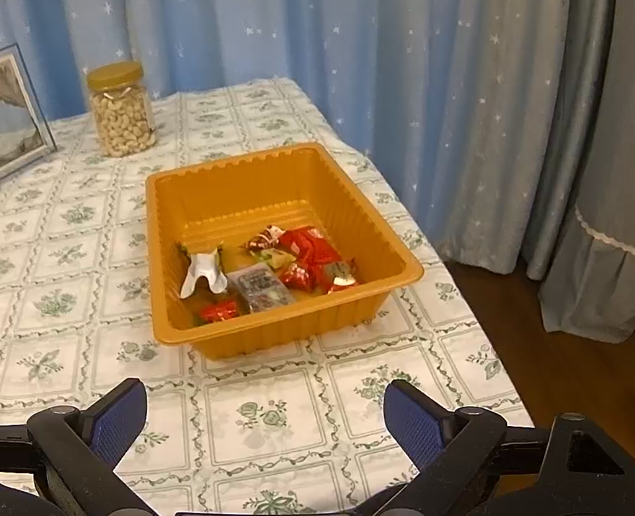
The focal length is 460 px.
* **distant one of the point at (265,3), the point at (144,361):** the point at (265,3)
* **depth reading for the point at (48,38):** 812 millimetres
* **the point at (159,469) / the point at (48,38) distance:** 951 millimetres
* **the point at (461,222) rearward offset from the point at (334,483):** 1199 millimetres
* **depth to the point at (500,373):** 355 millimetres
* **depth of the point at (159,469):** 295 millimetres
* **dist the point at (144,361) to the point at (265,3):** 797 millimetres
